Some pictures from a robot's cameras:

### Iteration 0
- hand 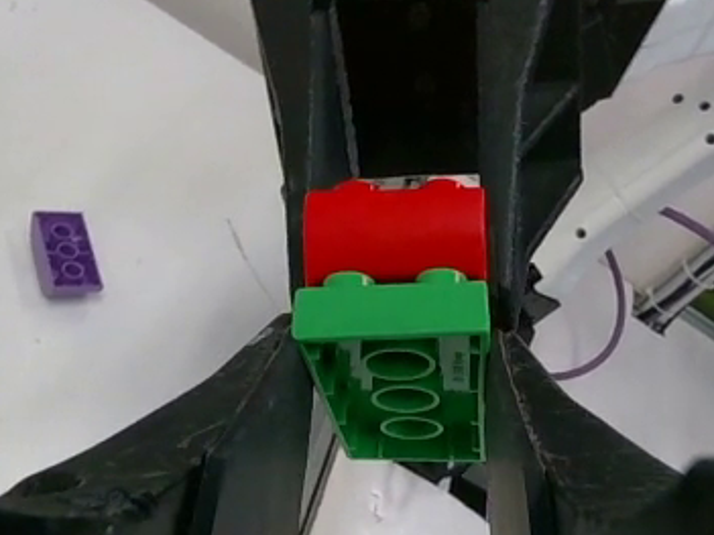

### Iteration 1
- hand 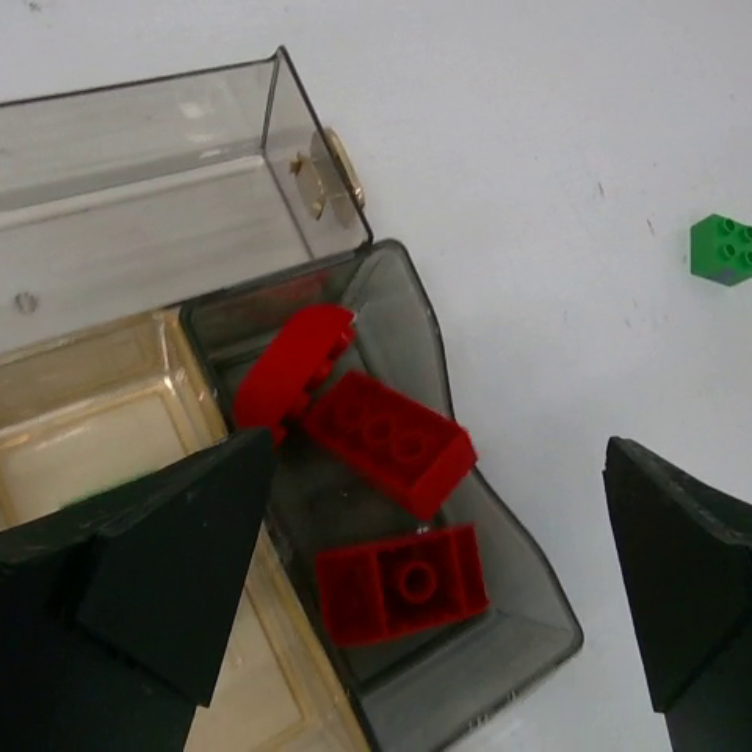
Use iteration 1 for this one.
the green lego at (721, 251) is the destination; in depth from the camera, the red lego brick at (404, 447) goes farther

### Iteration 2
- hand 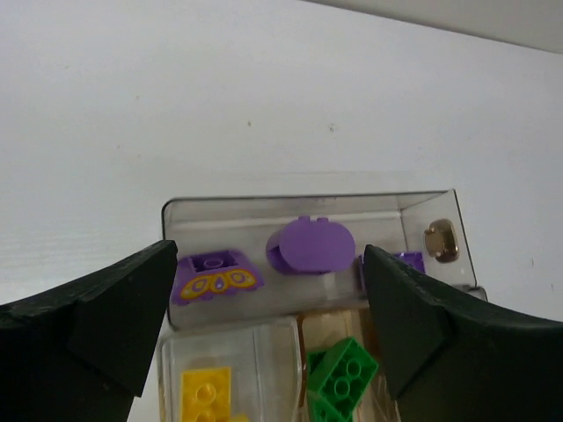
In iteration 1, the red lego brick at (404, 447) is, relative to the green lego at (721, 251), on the left.
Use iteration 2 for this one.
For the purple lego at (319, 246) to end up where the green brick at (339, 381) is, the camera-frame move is 0.5 in to the right, 3.7 in down and 0.7 in back.
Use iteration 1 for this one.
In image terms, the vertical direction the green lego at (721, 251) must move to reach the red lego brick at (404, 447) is down.
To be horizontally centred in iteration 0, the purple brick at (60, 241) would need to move right.
